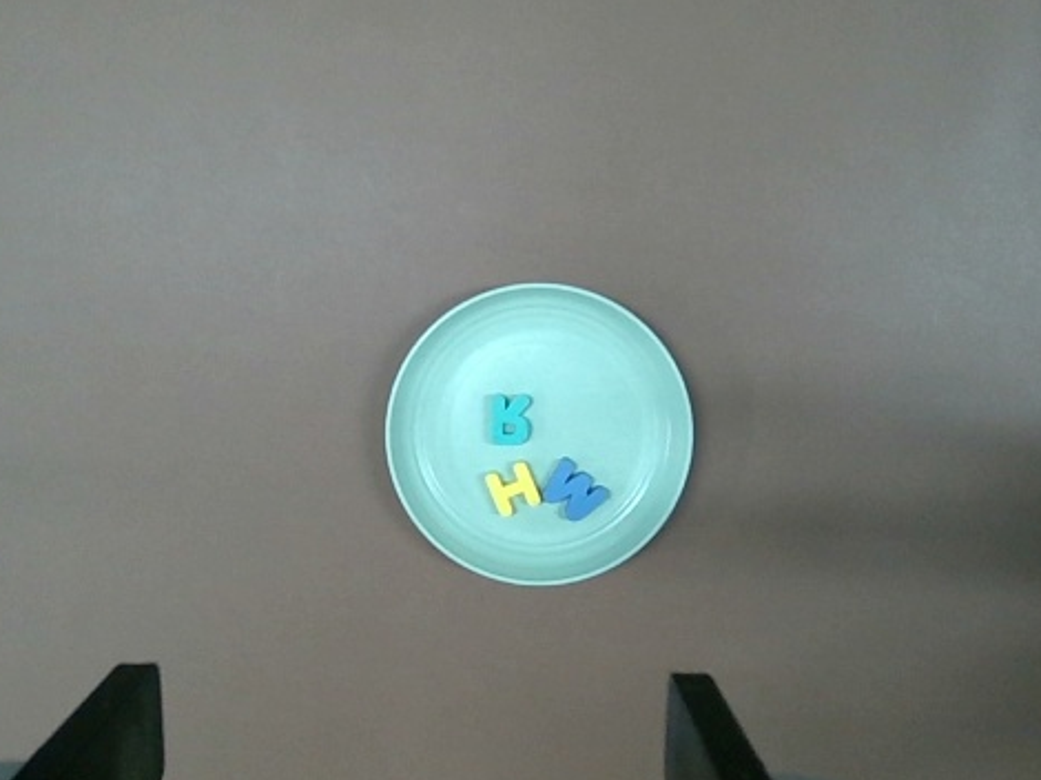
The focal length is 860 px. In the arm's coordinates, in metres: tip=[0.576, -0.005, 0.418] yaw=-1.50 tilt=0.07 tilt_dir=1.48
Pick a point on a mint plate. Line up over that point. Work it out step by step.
Mint plate: at (621, 391)
Going straight down, the gripper lands at: (501, 436)
Offset right in the image ≈ 0.080 m
Offset up in the image ≈ 0.029 m
Image right, in the arm's axes = (cos(yaw), sin(yaw)) = (cos(-1.50), sin(-1.50)) = (0.071, -0.997)
Image up, in the arm's axes = (-sin(yaw), cos(yaw)) = (0.997, 0.071)
Move = offset right × image right + offset up × image up = 0.080 × (0.071, -0.997) + 0.029 × (0.997, 0.071) = (0.035, -0.078) m
Goal = tip + move = (0.576, -0.005) + (0.035, -0.078) = (0.611, -0.083) m
Length of the move = √(0.035² + (-0.078)²) = 0.085 m
Lined up to begin with (within 0.02 m)? 0.085 ≥ 0.02, so no
